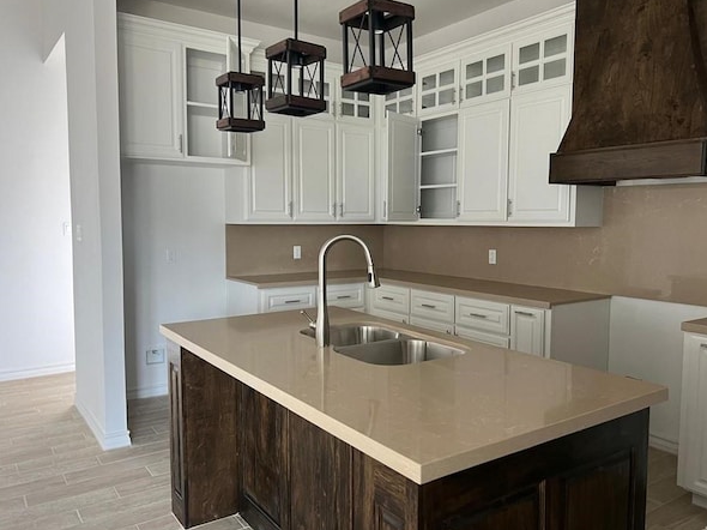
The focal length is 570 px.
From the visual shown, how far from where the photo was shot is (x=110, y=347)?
11.5 feet

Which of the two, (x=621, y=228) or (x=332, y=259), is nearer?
(x=621, y=228)

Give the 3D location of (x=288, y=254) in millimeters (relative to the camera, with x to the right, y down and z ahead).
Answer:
(-576, -90, 5082)

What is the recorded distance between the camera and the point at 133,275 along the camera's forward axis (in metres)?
4.39

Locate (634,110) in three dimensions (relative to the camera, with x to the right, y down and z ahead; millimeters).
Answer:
(1447, -793, 2928)

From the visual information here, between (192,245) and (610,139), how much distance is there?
3.15 metres

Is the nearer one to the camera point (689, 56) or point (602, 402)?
point (602, 402)

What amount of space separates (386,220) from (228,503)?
284 cm

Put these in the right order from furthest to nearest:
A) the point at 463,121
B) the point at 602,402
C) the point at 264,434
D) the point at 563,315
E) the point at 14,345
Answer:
the point at 14,345
the point at 463,121
the point at 563,315
the point at 264,434
the point at 602,402

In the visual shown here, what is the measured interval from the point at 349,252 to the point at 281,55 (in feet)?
10.9

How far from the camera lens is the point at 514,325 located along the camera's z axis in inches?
144

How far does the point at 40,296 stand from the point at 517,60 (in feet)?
14.4

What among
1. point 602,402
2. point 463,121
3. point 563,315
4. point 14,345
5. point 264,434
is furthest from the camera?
point 14,345

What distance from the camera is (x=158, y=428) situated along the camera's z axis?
3.83 metres

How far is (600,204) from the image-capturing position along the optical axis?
3716mm

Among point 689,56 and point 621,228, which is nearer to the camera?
point 689,56

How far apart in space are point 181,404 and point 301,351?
763 millimetres

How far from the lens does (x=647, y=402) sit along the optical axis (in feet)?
5.19

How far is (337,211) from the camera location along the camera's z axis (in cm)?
489

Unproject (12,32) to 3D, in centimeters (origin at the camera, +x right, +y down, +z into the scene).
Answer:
(-283, -193, 482)

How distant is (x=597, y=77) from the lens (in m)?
3.12

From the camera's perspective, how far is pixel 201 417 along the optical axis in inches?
101

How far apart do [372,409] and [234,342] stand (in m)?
0.96
